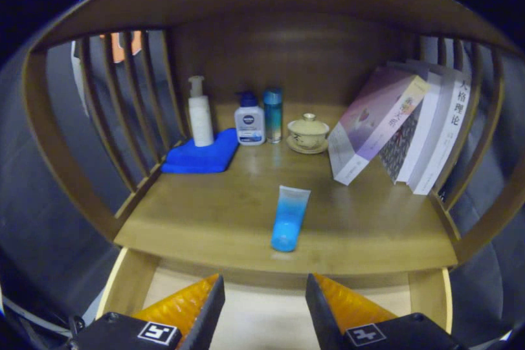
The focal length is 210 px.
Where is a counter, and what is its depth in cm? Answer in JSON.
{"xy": [213, 218], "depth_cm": 28.6}
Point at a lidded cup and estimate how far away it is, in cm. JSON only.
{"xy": [309, 133], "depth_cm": 36.7}
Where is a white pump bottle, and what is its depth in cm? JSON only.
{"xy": [201, 115], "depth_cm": 39.5}
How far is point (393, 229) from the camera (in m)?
0.254
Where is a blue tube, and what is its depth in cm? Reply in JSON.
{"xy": [289, 218], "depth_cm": 25.0}
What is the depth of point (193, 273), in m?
0.334
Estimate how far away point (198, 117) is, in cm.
39.6
